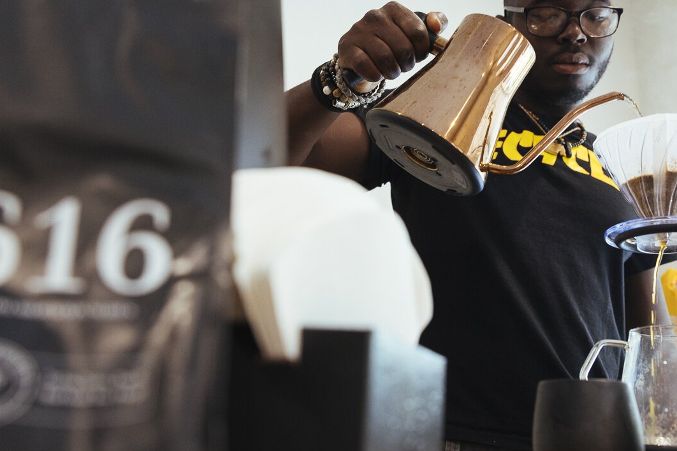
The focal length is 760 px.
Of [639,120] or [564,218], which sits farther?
[564,218]

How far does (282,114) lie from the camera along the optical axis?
334mm

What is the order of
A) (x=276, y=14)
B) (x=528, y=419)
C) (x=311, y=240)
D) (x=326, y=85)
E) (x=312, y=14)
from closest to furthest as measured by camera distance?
(x=311, y=240) < (x=276, y=14) < (x=326, y=85) < (x=528, y=419) < (x=312, y=14)

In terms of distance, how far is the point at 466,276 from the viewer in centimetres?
108

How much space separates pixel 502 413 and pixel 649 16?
2052 mm

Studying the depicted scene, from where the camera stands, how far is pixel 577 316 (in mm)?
1049

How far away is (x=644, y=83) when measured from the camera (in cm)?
255

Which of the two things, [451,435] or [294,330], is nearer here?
[294,330]

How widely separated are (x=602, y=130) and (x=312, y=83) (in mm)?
1861

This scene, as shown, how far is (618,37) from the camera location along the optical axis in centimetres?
258

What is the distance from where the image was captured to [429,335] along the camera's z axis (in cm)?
109

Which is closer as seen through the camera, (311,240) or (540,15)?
(311,240)

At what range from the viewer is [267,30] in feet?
1.09

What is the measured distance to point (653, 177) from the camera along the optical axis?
85 centimetres

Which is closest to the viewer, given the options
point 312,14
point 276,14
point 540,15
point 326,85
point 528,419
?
point 276,14

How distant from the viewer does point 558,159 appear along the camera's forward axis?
3.82 ft

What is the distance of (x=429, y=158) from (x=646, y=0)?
7.45ft

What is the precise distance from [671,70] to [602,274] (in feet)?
5.28

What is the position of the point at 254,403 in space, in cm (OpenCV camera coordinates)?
(-2, 5, 22)

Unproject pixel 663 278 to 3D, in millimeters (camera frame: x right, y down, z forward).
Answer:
(839, 136, 1969)

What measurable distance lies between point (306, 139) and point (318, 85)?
5.2 inches

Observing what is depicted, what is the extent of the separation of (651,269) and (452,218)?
40 cm

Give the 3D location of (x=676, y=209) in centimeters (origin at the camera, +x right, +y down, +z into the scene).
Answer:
(37, -2, 84)
